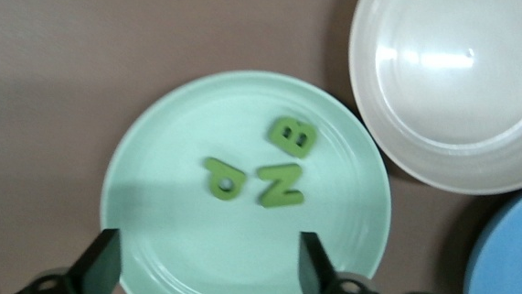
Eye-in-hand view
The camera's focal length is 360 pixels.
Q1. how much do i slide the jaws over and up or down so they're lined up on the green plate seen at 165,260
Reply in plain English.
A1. Depth aside, aligning with the green plate seen at 165,260 needs a move of 3.9 centimeters to the left and 5.0 centimeters down.

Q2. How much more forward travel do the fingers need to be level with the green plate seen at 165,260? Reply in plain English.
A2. To be level with the green plate seen at 165,260, the gripper must still advance 9.1 centimeters.

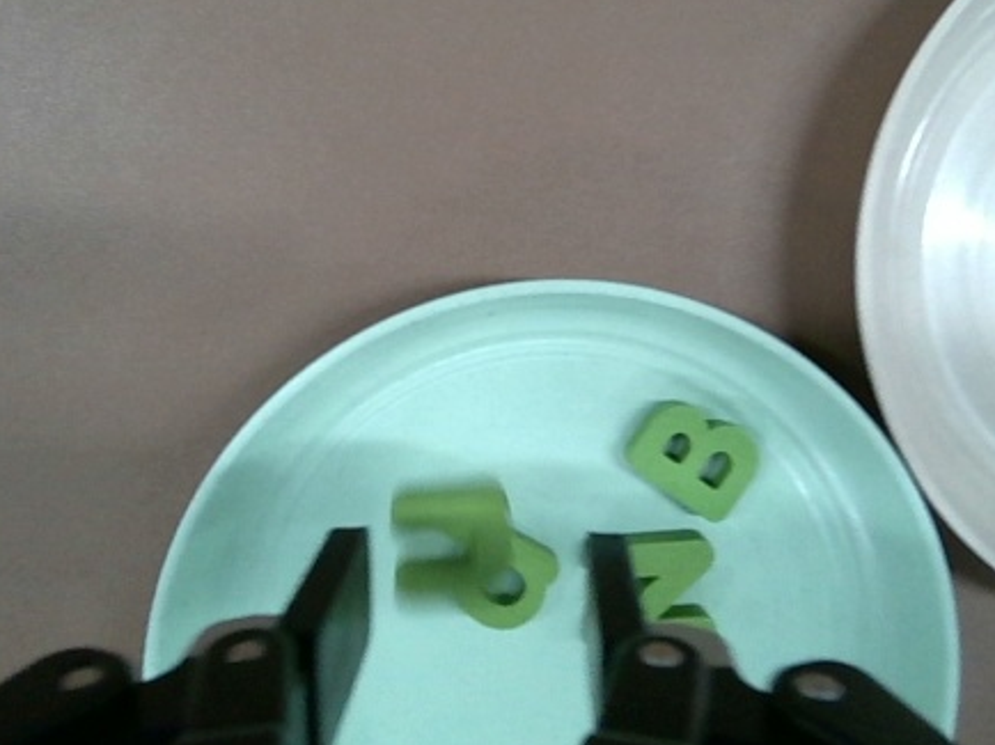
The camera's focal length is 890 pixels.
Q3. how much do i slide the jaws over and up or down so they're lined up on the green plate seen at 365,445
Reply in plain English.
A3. Depth aside, aligning with the green plate seen at 365,445 needs a move of 3.2 centimeters to the left and 1.2 centimeters up.

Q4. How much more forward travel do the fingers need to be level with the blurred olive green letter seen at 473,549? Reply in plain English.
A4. To be level with the blurred olive green letter seen at 473,549, the gripper must still advance 6.3 centimeters.

